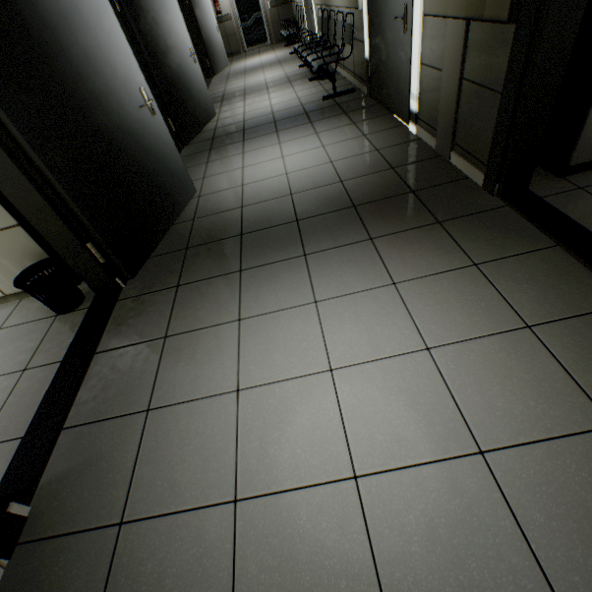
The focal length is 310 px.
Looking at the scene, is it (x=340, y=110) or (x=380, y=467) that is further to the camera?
(x=340, y=110)

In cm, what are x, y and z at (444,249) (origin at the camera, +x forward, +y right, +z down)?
(208, 98, -31)

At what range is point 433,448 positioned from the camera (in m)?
1.28

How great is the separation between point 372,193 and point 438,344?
1.64m

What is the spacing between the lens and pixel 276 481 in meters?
1.32

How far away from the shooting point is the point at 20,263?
2459 mm

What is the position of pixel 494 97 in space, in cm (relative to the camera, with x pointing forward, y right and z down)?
(212, 135, -135)

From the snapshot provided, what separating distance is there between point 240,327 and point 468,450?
1.32m

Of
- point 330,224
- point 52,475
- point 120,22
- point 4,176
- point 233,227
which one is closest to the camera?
point 52,475

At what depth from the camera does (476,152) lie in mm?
2466

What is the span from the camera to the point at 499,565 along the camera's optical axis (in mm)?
1016

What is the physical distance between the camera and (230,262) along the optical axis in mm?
2488

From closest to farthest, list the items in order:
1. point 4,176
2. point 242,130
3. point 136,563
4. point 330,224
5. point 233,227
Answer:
point 136,563, point 4,176, point 330,224, point 233,227, point 242,130

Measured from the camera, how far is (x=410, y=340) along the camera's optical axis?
5.42ft

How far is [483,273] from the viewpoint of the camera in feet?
6.10

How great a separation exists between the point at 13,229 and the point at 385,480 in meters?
2.87

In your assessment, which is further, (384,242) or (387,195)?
(387,195)

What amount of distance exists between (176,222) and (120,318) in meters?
1.25

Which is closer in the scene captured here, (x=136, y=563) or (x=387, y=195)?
(x=136, y=563)

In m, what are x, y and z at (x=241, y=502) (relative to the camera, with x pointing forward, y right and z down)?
(1.30, -0.22, 0.84)

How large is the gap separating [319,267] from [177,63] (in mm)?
4539

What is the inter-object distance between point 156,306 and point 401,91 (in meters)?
3.46

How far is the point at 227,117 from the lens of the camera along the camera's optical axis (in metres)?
5.64
